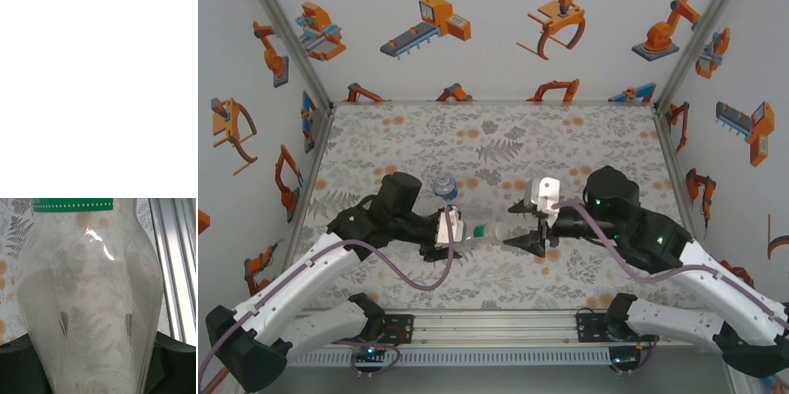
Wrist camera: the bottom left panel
Is the gap between the camera and pixel (x=186, y=290) smaller than 50 cm?
a: Yes
b: No
=> a
From this vantage point, how far off is pixel (x=163, y=255)?
a: 15.4 cm
b: 67.8 cm
c: 32.3 cm
=> c
Checking: how far is pixel (x=163, y=228) from my camera right now?
a: 15.3 cm
b: 33.1 cm
=> b
